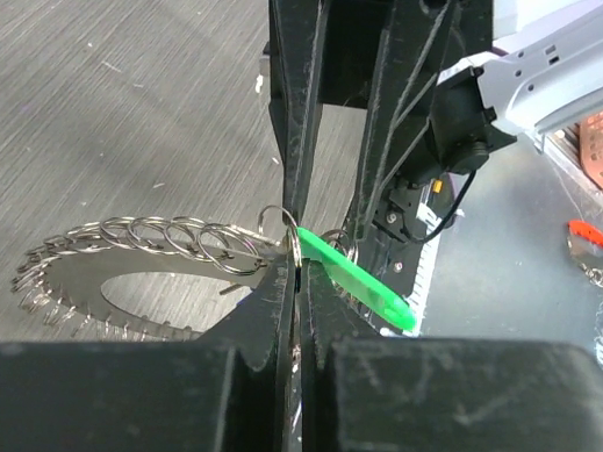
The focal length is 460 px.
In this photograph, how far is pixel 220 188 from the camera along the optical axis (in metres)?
0.416

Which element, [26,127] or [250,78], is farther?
[250,78]

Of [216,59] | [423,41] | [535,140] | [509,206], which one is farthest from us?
[535,140]

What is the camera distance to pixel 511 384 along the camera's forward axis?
0.033 meters

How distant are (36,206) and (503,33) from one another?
34.0 cm

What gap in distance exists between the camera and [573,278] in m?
0.703

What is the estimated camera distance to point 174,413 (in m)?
0.031

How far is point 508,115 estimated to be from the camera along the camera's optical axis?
406 mm

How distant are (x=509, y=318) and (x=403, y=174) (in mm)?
239

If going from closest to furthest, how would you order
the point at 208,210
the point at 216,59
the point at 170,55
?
the point at 208,210, the point at 170,55, the point at 216,59

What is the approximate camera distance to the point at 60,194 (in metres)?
0.341

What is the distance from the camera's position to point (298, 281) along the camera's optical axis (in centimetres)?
12.1

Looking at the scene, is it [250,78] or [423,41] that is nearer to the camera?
[423,41]

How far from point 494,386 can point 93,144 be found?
387mm

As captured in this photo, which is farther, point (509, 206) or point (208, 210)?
point (509, 206)

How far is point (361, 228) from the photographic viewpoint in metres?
0.154

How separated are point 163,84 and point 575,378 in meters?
0.435

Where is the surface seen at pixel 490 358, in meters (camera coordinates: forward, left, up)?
(0.034, -0.014, -0.010)

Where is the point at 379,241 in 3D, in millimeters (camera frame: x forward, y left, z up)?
(502, -85, -16)

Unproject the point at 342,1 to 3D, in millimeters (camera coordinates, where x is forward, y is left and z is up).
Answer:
(172, -16, 86)

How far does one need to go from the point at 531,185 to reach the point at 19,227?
700 mm

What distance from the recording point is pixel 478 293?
0.568m

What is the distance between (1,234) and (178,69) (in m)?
0.215
